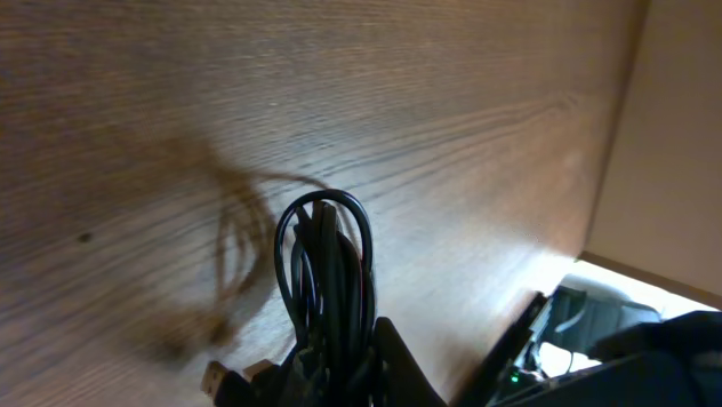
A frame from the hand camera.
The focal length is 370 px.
Q: Is point column 106, row 334 less than 30 cm away from where the picture was taken? True or false?
A: true
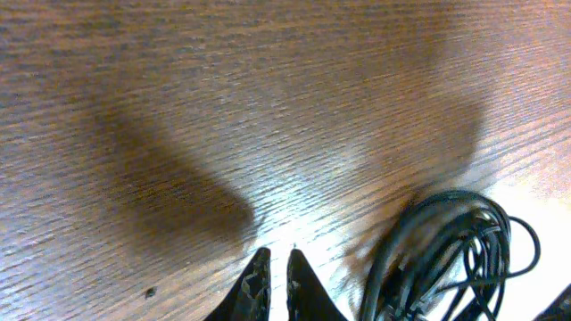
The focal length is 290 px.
Q: Is point column 533, row 160 less than 10 cm away from where the picture was taken? True or false?
A: false
